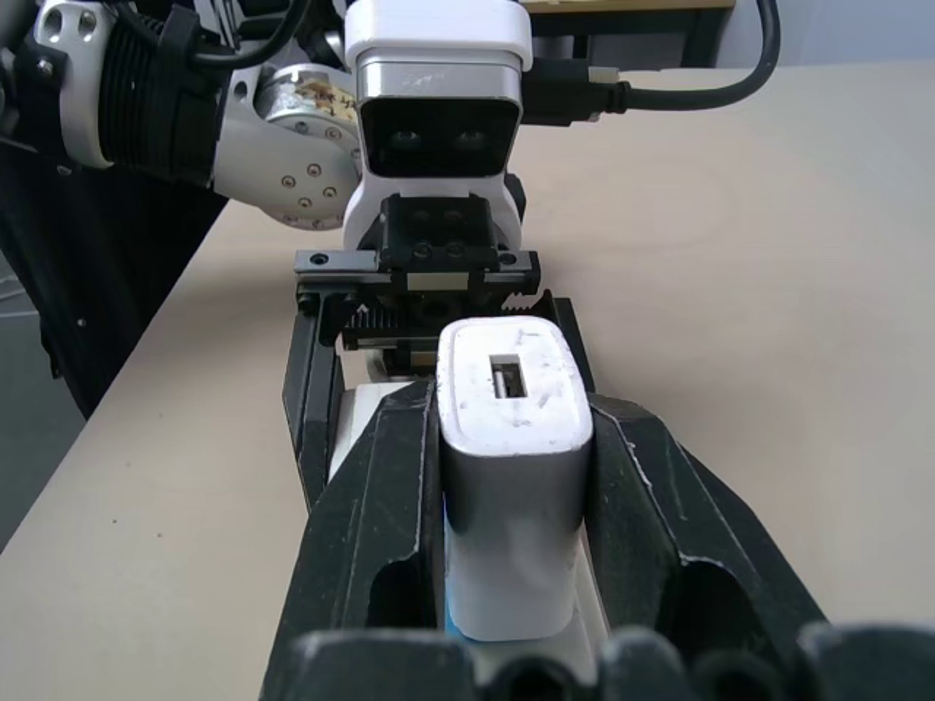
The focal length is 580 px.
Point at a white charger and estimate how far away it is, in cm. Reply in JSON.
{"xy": [513, 484], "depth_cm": 8.2}
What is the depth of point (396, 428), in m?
0.078
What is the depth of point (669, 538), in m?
0.062
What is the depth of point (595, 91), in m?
0.166
